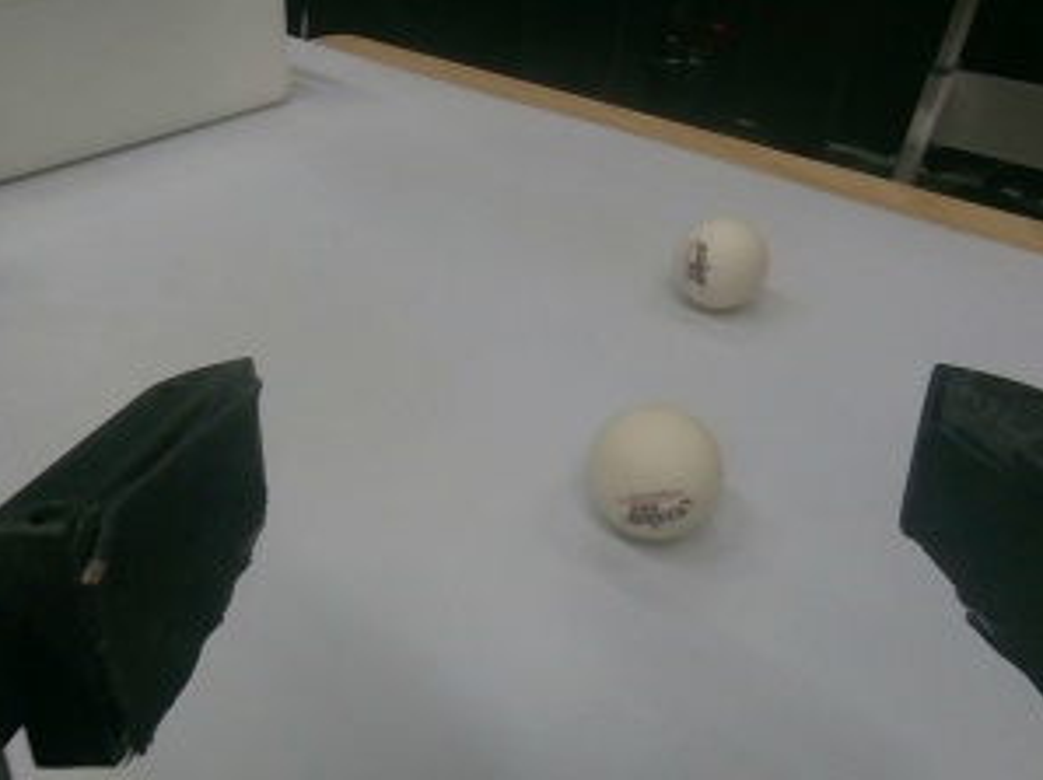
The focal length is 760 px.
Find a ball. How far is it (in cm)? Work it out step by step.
Position in the image: (652, 456)
Edges: (593, 472), (722, 472)
Span in the image = 722 − 593 = 129 px
Physical span ≈ 3.7 cm
Depth = focal length × physical span ÷ span in the image = 760 × 3.7 ÷ 129 = 21.8 cm
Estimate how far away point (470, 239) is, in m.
0.39
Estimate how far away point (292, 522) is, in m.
0.24
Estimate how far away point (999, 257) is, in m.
0.39
